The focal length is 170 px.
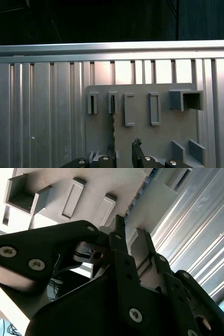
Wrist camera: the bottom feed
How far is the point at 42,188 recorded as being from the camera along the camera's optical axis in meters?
0.218

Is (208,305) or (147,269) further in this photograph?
(147,269)

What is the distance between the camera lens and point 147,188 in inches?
9.04

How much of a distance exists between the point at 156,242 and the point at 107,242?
183 millimetres

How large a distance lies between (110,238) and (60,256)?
0.116 feet

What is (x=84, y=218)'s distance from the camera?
256mm

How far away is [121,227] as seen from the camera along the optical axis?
138 mm

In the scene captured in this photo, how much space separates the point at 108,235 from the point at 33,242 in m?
0.053

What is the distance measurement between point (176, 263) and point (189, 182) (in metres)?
0.138

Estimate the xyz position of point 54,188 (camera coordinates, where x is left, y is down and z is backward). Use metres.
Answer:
(0.080, -0.088, -0.235)

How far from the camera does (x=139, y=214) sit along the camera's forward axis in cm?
25.1

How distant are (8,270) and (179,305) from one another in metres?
0.076

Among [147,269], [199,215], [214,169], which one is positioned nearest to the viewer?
[147,269]

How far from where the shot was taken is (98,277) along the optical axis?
87mm

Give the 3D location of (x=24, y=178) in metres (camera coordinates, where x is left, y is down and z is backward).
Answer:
(0.115, -0.098, -0.224)

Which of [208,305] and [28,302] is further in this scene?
[208,305]

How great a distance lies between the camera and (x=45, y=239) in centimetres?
8.8

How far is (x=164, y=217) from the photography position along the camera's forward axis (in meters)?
0.257

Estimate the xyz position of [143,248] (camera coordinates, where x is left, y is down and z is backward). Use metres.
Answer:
(-0.026, -0.003, -0.138)

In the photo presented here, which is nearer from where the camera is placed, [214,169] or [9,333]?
[214,169]

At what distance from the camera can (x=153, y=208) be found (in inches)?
9.65

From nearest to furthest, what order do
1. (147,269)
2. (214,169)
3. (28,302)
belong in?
(28,302) < (147,269) < (214,169)

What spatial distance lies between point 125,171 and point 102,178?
1.25 inches
